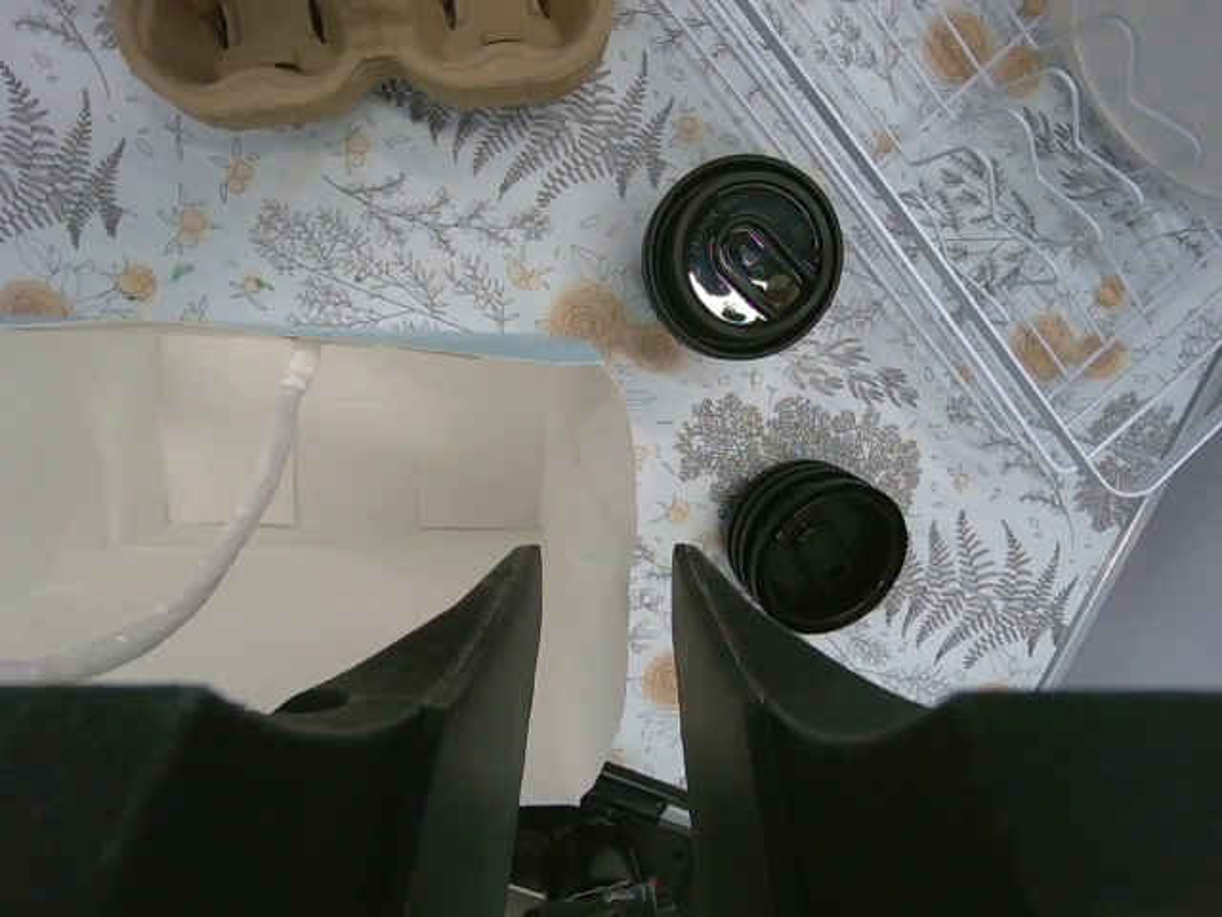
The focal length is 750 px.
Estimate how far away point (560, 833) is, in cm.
45.3
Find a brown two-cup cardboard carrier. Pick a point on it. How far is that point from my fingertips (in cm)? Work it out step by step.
Where the fingertips would meet: pixel (604, 563), depth ≈ 14.9 cm
Brown two-cup cardboard carrier: pixel (235, 62), depth ≈ 36.1 cm
Forward = object depth − fingertip depth = 36.1 − 14.9 = 21.2 cm
Right of the fingertips ≈ -18.1 cm
Down from the fingertips ≈ -21.6 cm
Total distance = √(forward² + right² + down²) = √(21.2² + (-18.1)² + (-21.6)²) = 35.3 cm
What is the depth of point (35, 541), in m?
0.28
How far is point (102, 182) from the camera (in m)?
0.38
